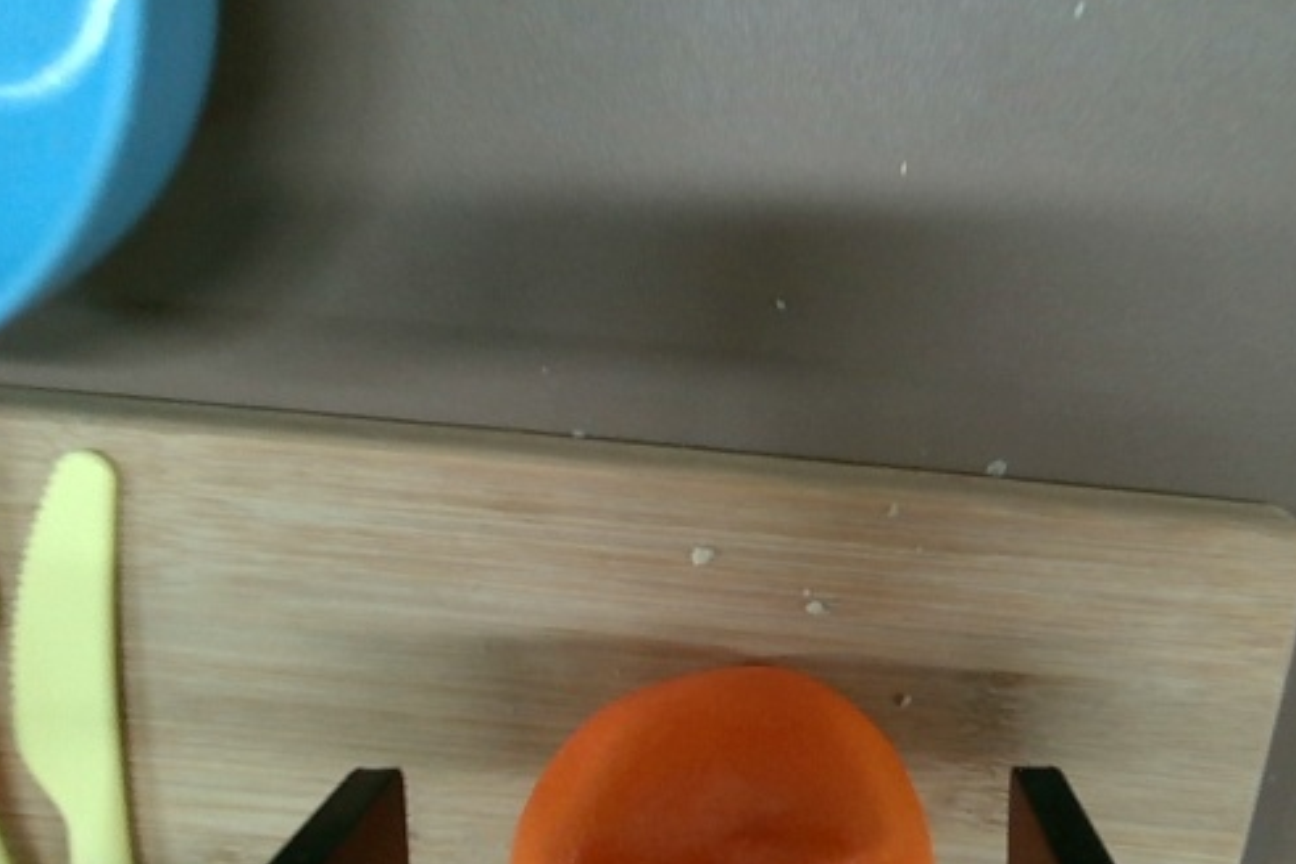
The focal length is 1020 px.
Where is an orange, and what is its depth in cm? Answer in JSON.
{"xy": [723, 852], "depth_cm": 15.2}
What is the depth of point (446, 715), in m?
0.206
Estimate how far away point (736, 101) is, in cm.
18.5
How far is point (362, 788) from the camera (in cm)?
14.0
